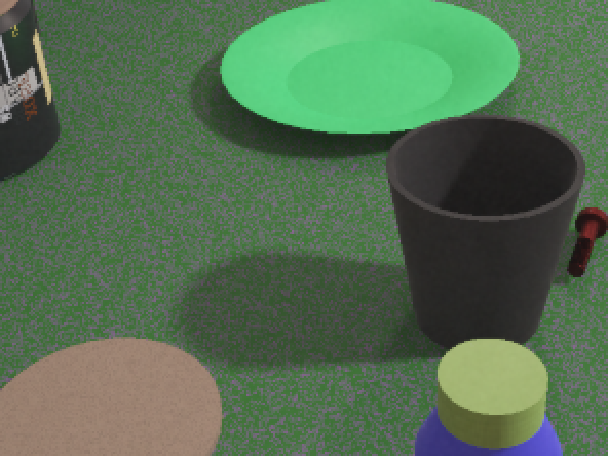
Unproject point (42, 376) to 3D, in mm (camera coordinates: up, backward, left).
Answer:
(-62, -432, 110)

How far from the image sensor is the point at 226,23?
71.5 cm

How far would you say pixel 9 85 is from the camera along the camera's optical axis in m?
0.539

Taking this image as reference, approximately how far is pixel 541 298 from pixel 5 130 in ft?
0.971

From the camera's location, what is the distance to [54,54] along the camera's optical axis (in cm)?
69.3

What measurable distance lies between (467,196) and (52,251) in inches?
8.11

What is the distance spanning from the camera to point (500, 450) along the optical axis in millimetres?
280

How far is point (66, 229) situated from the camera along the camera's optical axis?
1.726ft

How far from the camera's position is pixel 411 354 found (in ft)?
1.426

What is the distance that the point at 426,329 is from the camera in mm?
440

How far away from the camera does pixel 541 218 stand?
38.1cm

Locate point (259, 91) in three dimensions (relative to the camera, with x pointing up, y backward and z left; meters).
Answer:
(0.080, -0.607, 0.026)

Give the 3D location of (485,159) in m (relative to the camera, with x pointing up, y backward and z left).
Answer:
(0.030, -0.445, -0.078)

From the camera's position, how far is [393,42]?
0.666m
